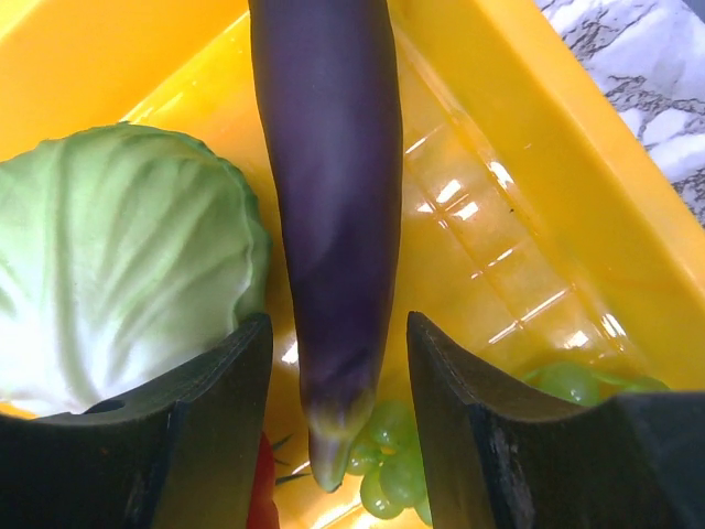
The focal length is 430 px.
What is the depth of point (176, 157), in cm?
12.2
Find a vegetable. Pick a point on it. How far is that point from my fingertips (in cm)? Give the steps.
Where the fingertips would meet: at (337, 324), depth ≈ 14.9 cm
Vegetable: at (324, 61), depth ≈ 12.5 cm
Forward = object depth - fingertip depth = 12.5 - 14.9 = -2.4 cm
Right of the fingertips ≈ -0.3 cm
Down from the fingertips ≈ -7.9 cm
Straight-line distance = √(forward² + right² + down²) = √((-2.4)² + (-0.3)² + (-7.9)²) = 8.3 cm
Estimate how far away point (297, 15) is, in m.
0.125
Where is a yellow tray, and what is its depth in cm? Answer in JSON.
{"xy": [552, 245], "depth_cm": 16.7}
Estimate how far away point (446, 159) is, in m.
0.172
